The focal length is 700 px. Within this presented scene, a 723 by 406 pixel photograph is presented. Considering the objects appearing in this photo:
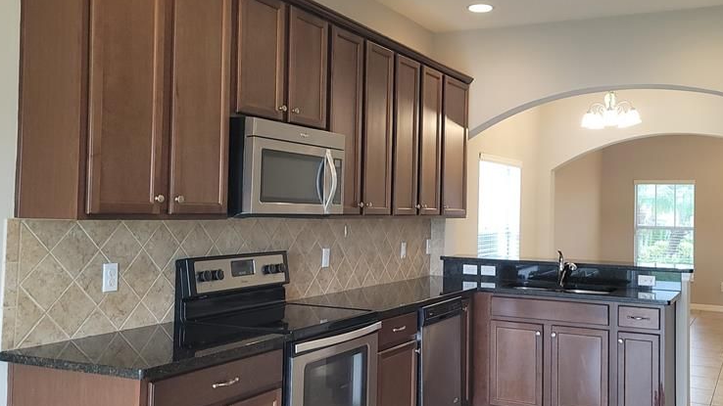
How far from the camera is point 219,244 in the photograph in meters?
3.38

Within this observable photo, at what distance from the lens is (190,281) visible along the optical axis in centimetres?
315

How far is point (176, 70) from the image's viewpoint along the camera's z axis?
271 cm

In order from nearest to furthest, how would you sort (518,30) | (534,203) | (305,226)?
(305,226) → (518,30) → (534,203)

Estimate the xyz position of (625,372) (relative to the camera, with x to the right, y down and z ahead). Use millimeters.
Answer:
(1628, 1046, 4209)

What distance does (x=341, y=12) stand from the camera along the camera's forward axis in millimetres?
4223

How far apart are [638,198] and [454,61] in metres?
6.40

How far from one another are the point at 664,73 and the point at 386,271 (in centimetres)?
230

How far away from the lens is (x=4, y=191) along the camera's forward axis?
8.22 ft

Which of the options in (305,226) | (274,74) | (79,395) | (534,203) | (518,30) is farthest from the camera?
(534,203)

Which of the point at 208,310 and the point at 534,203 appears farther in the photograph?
the point at 534,203

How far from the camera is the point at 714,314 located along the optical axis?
9562 mm

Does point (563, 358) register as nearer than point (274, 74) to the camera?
No

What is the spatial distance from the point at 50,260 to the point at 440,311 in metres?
2.26

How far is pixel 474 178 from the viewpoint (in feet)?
21.5

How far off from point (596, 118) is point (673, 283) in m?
2.21

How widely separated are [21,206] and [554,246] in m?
7.53

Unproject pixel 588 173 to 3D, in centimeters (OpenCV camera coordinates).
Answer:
(344, -44, 1034)

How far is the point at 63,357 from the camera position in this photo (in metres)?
2.39

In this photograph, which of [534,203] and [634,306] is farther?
[534,203]

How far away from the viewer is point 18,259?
8.30 ft

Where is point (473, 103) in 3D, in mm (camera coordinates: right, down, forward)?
(847, -754, 5206)

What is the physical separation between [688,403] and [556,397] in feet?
3.20
